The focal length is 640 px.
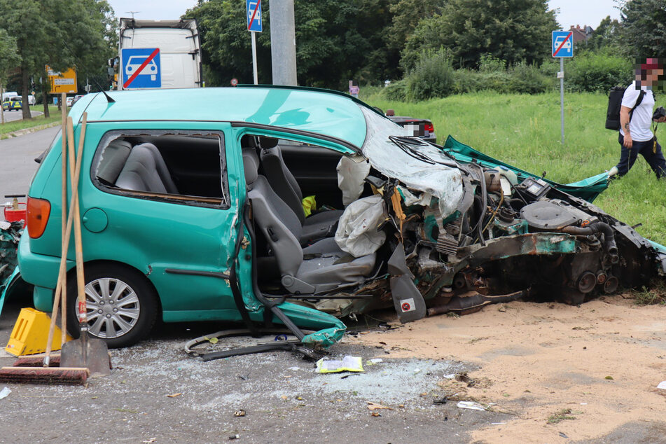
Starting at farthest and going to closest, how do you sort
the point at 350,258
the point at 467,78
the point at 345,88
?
the point at 345,88, the point at 467,78, the point at 350,258

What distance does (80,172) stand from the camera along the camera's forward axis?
14.6ft

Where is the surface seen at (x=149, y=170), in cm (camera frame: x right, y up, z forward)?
(-141, 40, 494)

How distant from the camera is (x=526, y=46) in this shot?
126ft

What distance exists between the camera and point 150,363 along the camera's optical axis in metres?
4.26

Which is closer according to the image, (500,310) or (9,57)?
(500,310)

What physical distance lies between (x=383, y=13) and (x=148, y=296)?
2019 inches

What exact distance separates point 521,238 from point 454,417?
1.92m

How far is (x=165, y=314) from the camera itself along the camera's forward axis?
4520mm

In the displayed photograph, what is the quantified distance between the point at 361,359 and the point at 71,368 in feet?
5.99

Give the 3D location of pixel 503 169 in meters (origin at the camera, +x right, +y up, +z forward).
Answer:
(1.53, 0.48, 5.79)

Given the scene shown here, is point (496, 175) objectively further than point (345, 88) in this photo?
No

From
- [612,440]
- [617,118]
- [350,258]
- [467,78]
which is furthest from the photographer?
[467,78]

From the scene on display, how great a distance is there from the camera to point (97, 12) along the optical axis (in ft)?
199

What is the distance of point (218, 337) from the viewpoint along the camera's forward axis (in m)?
4.68

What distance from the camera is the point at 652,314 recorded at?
16.5 feet

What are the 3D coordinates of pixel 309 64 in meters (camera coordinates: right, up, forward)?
(-1.83, 12.52, 50.88)

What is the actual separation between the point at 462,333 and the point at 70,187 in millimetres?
2977

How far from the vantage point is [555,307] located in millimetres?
5266

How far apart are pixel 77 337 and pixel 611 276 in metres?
4.17

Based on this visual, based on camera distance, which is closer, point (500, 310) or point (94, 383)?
point (94, 383)

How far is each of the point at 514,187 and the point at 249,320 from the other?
2.61 meters

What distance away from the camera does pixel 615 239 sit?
203 inches
